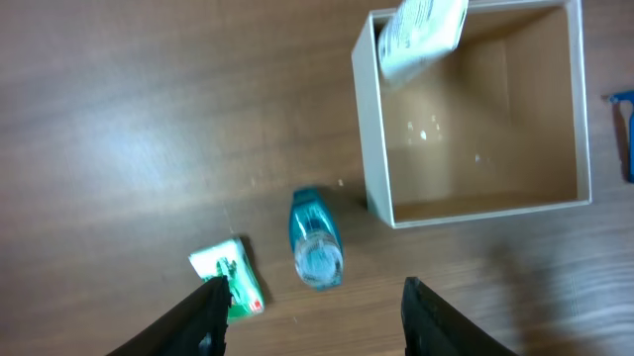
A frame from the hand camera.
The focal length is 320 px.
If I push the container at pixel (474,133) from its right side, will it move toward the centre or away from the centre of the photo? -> Toward the centre.
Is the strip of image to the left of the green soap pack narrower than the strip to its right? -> Yes.
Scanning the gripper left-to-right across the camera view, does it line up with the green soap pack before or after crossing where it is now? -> Before.
